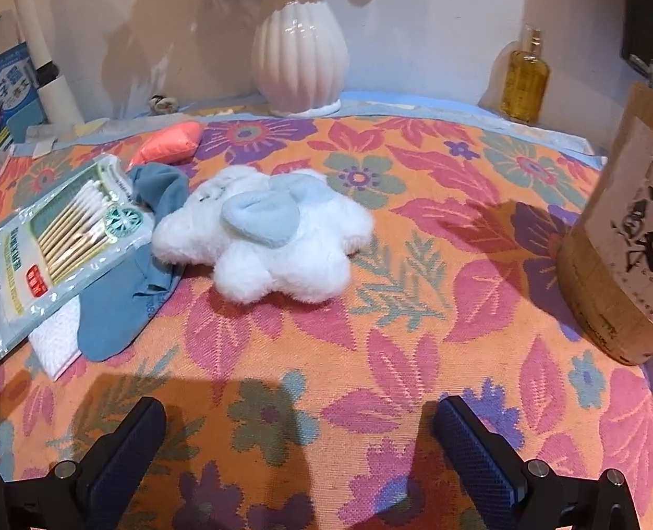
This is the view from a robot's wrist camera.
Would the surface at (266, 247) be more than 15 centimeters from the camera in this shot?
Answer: No.
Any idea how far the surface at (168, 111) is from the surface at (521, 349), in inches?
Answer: 16.7 inches.
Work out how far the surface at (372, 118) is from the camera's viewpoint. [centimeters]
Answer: 27.0 centimeters.
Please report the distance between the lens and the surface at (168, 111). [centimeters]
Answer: 33.7 centimeters.
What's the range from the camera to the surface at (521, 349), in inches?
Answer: 4.8 inches.
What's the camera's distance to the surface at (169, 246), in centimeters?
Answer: 12.8 centimeters.
